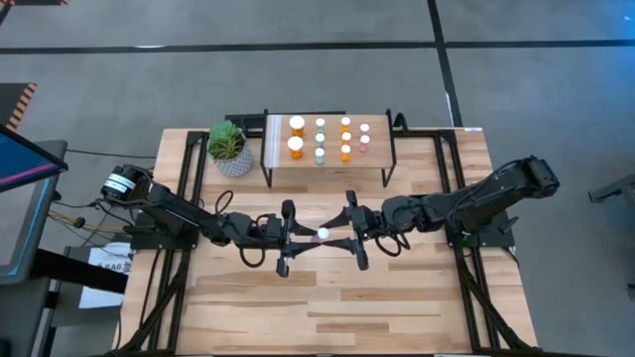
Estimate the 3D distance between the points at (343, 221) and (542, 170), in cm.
44.3
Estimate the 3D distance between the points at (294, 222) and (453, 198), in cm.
36.9
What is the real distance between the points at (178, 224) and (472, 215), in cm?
83.4
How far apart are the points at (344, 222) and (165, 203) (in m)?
0.407
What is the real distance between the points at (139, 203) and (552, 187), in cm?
87.6
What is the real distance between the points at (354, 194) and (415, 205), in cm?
15.9
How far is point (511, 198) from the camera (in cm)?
75.7
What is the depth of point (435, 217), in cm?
67.9
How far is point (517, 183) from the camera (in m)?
0.640
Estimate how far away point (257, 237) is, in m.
0.763
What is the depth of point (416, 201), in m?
0.628
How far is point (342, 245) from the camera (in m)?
0.706
